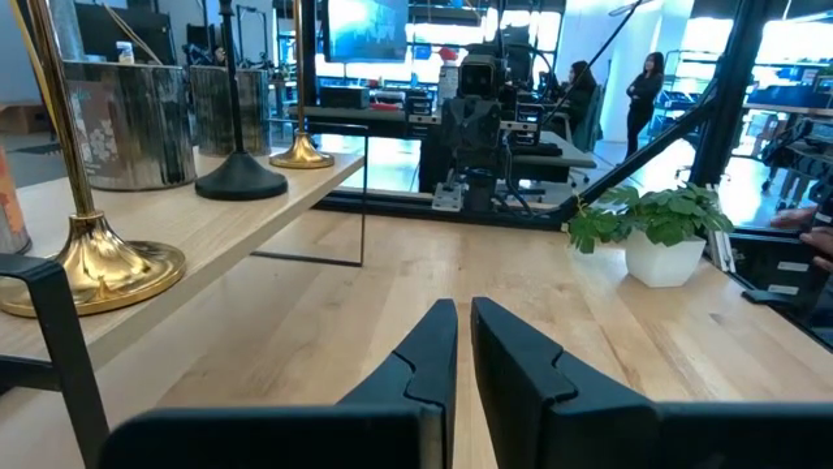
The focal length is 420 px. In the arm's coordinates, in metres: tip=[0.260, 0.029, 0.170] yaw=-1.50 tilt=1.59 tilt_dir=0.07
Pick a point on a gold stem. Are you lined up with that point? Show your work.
Gold stem: at (56, 93)
Spot straight below the gripper: below the picture
Error right in the picture ~ -0.149 m
Error up in the picture ~ 0.067 m
Picture right, in the arm's axes = (cos(yaw), sin(yaw)) = (cos(-1.50), sin(-1.50)) = (0.071, -0.997)
Picture up, in the arm's axes = (-sin(yaw), cos(yaw)) = (0.997, 0.071)
Move = error right * picture right + error up * picture up = -0.149 * (0.071, -0.997) + 0.067 * (0.997, 0.071) = (0.056, 0.153) m
Goal = tip + move = (0.260, 0.029) + (0.056, 0.153) = (0.316, 0.182) m
Length of the move = sqrt(0.056**2 + 0.153**2) = 0.163 m
Lined up (within 0.02 m)? 0.163 >= 0.02, so no
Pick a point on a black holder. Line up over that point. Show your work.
Black holder: at (241, 181)
Spot straight below the gripper: below the picture
Error right in the picture ~ -0.143 m
Error up in the picture ~ 0.212 m
Picture right, in the arm's axes = (cos(yaw), sin(yaw)) = (cos(-1.50), sin(-1.50)) = (0.071, -0.997)
Picture up, in the arm's axes = (-sin(yaw), cos(yaw)) = (0.997, 0.071)
Move = error right * picture right + error up * picture up = -0.143 * (0.071, -0.997) + 0.212 * (0.997, 0.071) = (0.201, 0.158) m
Goal = tip + move = (0.260, 0.029) + (0.201, 0.158) = (0.461, 0.187) m
Length of the move = sqrt(0.201**2 + 0.158**2) = 0.256 m
Already lined up (within 0.02 m)? 0.256 >= 0.02, so no
